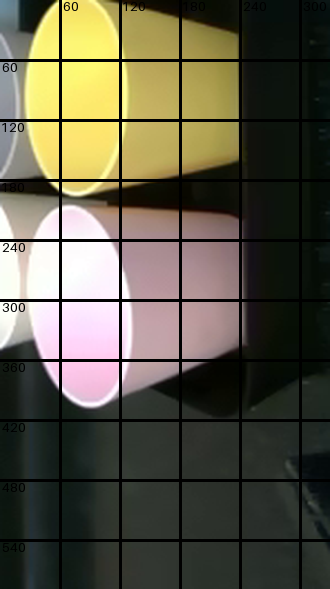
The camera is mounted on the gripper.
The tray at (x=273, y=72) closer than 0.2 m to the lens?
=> nope
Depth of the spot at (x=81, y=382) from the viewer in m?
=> 0.295 m
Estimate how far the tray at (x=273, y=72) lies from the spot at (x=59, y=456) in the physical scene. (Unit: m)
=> 0.330 m
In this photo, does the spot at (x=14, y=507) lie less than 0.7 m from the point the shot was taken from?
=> yep
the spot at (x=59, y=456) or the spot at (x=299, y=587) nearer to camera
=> the spot at (x=299, y=587)
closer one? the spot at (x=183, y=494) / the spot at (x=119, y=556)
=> the spot at (x=183, y=494)
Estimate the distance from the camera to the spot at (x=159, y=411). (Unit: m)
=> 0.409 m
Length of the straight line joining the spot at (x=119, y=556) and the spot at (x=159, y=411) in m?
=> 0.108 m
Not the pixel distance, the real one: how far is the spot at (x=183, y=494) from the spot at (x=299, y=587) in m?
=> 0.079 m
